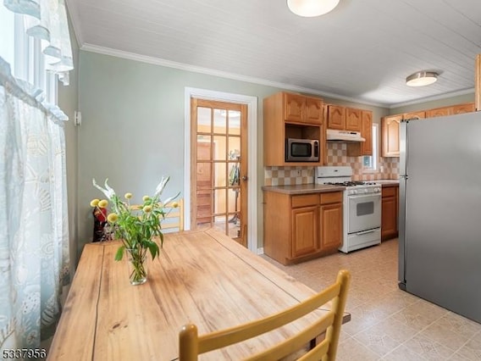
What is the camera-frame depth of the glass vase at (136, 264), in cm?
108.9
